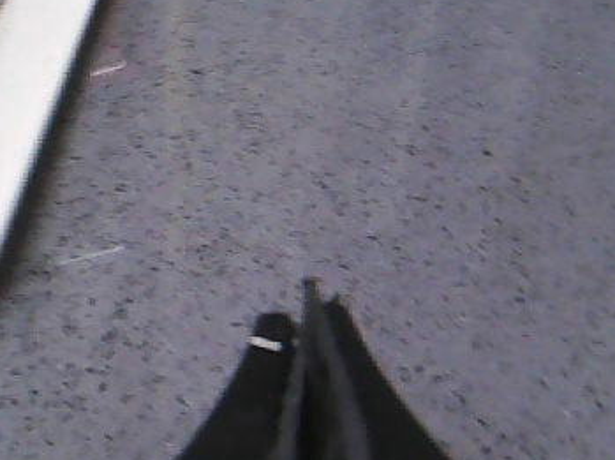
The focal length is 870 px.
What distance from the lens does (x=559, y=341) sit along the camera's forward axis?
0.829ft

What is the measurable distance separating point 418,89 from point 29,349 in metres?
0.20

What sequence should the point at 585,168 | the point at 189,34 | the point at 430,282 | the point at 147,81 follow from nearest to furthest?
1. the point at 430,282
2. the point at 585,168
3. the point at 147,81
4. the point at 189,34

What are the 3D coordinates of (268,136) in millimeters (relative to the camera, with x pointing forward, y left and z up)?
(325, 15, 35)

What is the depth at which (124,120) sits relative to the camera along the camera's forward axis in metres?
0.33

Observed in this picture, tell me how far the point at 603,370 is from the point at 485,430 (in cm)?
4.3

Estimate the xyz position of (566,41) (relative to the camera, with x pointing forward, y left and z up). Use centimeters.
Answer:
(41.1, -12.4, 9.0)

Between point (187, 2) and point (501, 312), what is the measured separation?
0.24m

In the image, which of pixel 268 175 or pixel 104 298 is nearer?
pixel 104 298

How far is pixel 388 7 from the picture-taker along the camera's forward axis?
1.403 feet

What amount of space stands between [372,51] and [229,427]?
319 mm

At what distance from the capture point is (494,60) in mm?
390

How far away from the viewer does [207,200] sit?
0.29 metres

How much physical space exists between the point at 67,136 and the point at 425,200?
0.13m

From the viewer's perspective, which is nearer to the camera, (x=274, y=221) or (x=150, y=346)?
(x=150, y=346)

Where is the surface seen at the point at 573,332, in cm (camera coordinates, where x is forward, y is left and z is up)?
(25.6, -7.6, -2.9)

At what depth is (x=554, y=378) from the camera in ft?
0.79

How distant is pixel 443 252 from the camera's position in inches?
11.00

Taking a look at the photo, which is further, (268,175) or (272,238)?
(268,175)

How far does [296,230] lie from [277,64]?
0.11 metres

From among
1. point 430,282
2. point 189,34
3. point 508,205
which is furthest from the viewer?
point 189,34

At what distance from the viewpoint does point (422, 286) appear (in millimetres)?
266

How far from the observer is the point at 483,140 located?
335 millimetres
